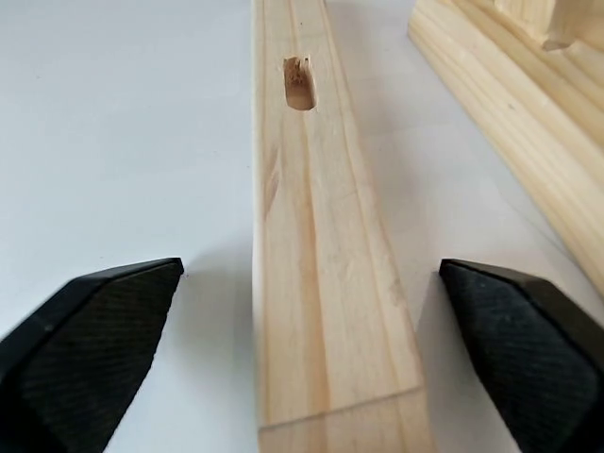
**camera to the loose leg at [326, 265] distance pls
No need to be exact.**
75mm.

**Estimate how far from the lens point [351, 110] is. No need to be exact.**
103mm.

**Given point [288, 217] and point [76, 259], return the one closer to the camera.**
Point [288, 217].

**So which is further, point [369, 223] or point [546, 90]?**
Point [546, 90].

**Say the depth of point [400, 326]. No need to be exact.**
69mm.

